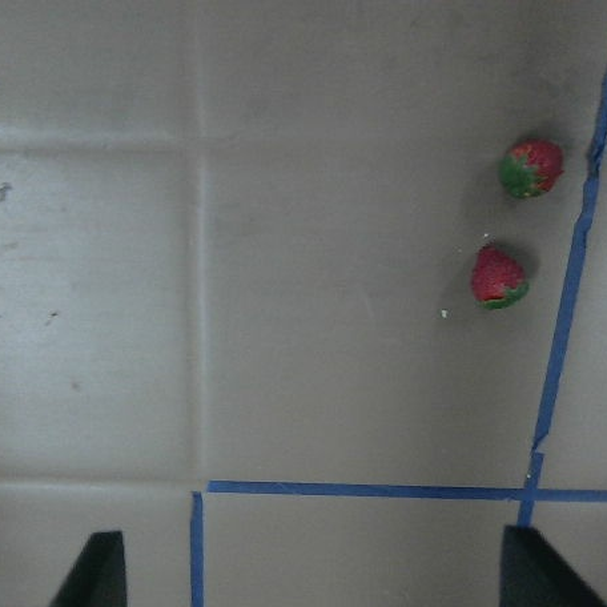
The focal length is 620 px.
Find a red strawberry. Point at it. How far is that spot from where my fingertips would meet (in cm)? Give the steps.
Where the fingertips would meet: pixel (310, 546), depth: about 16.0 cm
Red strawberry: pixel (498, 285), depth: about 36.1 cm
Forward = object depth - fingertip depth = 36.1 - 16.0 = 20.1 cm
Right of the fingertips: about 12.4 cm
Down from the fingertips: about -7.8 cm
Total distance = sqrt(forward^2 + right^2 + down^2) = sqrt(20.1^2 + 12.4^2 + (-7.8)^2) = 24.9 cm
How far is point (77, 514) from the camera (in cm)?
45.6
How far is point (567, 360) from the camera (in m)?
0.407
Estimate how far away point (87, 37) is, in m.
0.347
